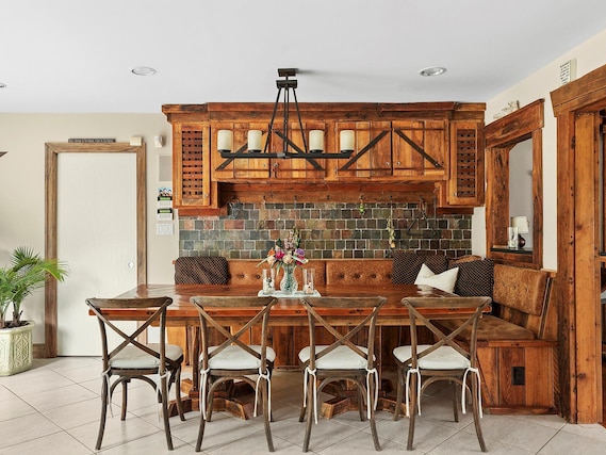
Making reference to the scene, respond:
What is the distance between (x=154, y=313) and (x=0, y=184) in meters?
3.08

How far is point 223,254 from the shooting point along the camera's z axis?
15.4 ft

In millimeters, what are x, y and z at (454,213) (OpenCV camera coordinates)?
(1576, -144, 4756)

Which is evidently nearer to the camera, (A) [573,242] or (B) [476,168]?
(A) [573,242]

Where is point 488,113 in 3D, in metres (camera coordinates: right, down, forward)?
(1.75, -1.08, 4.32)

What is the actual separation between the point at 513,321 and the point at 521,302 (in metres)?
0.24

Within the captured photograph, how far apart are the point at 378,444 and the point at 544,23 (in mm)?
2603

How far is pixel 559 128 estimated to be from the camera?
308cm

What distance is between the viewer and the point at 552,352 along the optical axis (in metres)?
3.14

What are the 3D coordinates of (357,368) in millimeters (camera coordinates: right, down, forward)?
(316, 822, 2647)

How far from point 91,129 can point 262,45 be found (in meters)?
2.54

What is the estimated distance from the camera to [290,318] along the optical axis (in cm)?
278

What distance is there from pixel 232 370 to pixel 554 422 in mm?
2127

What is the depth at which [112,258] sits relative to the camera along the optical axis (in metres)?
4.56

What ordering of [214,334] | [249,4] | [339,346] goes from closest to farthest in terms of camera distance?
[249,4]
[339,346]
[214,334]

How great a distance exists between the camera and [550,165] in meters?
3.28

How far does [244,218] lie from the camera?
186 inches

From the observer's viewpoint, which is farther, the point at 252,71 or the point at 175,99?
the point at 175,99

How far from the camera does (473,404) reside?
2567mm

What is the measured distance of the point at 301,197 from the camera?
473 centimetres

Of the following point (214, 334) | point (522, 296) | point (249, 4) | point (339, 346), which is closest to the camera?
point (249, 4)

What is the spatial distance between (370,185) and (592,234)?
2094 millimetres
